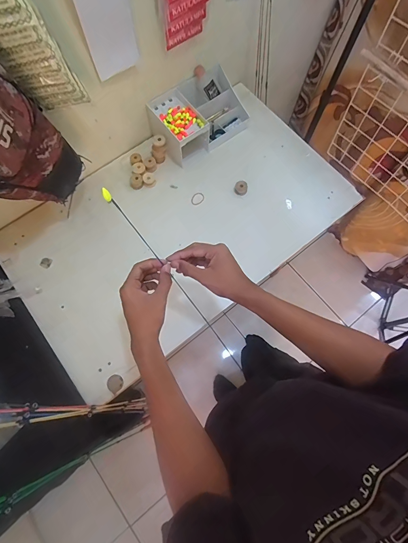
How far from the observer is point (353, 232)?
50.48 inches

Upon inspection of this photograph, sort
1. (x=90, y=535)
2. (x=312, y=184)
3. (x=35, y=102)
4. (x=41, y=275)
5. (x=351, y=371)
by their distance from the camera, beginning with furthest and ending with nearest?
1. (x=90, y=535)
2. (x=312, y=184)
3. (x=41, y=275)
4. (x=35, y=102)
5. (x=351, y=371)

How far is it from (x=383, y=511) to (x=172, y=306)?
1.660 feet

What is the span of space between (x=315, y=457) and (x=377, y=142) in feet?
3.08

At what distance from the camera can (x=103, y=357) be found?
653 millimetres

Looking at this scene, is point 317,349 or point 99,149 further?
point 99,149

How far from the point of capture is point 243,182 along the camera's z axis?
0.75 meters

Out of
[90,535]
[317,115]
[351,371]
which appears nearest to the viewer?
[351,371]

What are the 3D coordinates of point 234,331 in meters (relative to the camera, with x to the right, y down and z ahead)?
(0.120, 0.235, 1.163)

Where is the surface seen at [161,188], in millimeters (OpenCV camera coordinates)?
(-110, -214, 775)

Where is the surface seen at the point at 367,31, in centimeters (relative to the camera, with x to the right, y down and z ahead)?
(46.2, -67.9, 84.8)

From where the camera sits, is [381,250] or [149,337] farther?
[381,250]

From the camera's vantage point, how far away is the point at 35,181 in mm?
561

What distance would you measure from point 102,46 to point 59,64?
0.440 feet

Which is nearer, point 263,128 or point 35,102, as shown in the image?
point 35,102

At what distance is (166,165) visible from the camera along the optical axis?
787 mm

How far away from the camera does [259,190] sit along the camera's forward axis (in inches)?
30.55

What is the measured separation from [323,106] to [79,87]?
764mm

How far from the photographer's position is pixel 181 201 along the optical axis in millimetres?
769

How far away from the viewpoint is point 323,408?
330mm

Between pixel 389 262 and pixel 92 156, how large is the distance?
1224mm

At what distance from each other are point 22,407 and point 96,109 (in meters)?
0.65

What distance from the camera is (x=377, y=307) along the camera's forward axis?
1329 mm
